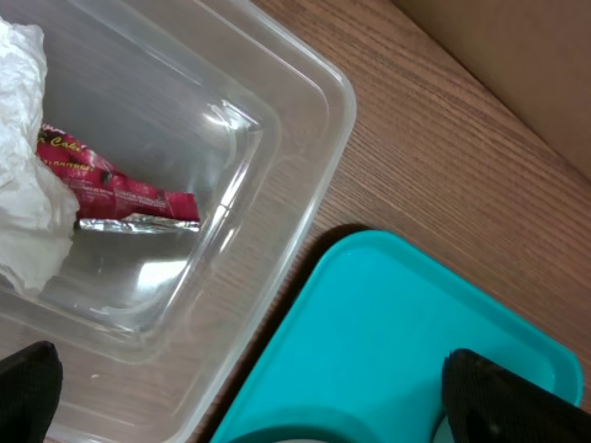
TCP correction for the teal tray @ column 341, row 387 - right by 7 centimetres; down by 18 centimetres
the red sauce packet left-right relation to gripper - left
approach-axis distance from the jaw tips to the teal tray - 15 centimetres
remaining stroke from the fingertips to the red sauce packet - 13 centimetres
